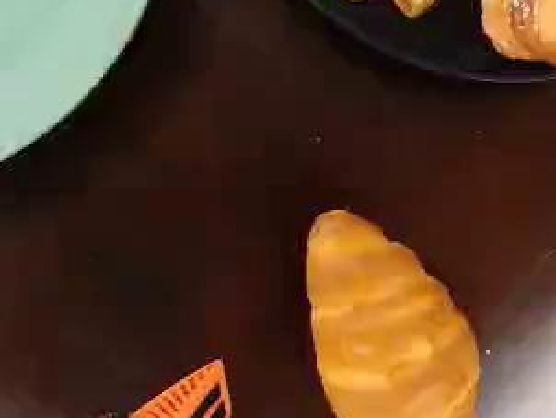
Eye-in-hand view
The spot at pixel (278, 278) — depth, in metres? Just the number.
0.205
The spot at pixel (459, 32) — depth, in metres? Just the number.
0.187
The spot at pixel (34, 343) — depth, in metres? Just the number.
0.215
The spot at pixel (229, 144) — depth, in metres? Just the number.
0.206
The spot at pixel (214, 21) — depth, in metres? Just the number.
0.205
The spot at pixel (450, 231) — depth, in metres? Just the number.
0.198
